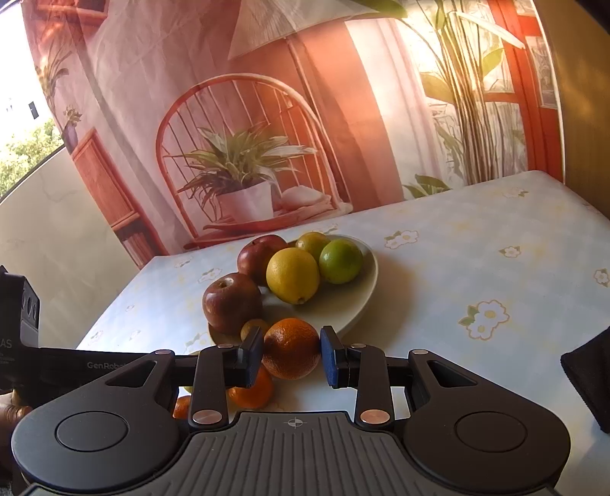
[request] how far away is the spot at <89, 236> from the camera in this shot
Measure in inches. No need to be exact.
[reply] 37 inches
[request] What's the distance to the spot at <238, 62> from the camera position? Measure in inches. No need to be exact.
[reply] 17 inches
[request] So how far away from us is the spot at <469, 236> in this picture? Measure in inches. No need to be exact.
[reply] 11 inches
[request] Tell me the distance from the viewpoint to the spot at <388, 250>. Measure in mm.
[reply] 336 millimetres
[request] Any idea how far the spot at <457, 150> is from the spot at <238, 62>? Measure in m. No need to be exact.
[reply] 0.45 metres
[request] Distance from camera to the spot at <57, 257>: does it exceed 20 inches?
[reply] yes
